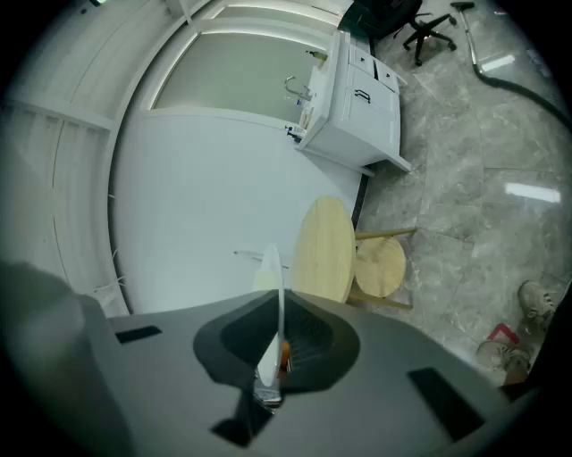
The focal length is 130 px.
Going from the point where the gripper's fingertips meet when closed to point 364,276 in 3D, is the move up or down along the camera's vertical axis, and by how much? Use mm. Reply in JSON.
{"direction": "down", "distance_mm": 259}

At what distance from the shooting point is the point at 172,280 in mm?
1145

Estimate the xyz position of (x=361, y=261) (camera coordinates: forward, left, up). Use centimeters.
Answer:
(78.8, -48.8, -22.7)

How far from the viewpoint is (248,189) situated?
1.061 meters

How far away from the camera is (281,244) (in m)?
1.203

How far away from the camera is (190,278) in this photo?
45.90 inches

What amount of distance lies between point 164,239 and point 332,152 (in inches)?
67.10

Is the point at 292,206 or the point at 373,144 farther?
the point at 292,206

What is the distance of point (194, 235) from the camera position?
1.081 m

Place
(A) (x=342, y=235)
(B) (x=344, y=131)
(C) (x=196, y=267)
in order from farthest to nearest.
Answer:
(C) (x=196, y=267) → (B) (x=344, y=131) → (A) (x=342, y=235)

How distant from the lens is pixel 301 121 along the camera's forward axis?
3.000 feet

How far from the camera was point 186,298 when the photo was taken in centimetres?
121.2

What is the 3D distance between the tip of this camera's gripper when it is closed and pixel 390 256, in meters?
0.746

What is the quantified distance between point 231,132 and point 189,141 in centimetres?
38.0

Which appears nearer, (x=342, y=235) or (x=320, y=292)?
(x=342, y=235)

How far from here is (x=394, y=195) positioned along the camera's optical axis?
0.871 meters

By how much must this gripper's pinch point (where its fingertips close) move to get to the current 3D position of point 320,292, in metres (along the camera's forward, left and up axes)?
(0.336, -0.130, -0.183)

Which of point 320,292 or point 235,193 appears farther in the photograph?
point 235,193

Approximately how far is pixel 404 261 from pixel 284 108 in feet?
4.676

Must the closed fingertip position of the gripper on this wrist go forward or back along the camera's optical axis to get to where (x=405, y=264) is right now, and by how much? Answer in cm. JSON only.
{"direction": "forward", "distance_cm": 39.8}

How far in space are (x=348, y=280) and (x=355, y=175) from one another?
1.150 metres

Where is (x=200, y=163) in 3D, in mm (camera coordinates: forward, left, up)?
(959, 706, 518)

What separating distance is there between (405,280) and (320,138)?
3.601 ft

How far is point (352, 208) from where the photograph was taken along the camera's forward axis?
1.216 m

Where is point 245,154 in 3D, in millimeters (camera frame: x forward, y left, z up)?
(995, 325, 575)

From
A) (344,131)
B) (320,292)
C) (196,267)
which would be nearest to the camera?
(320,292)

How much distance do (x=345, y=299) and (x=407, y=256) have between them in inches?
29.50
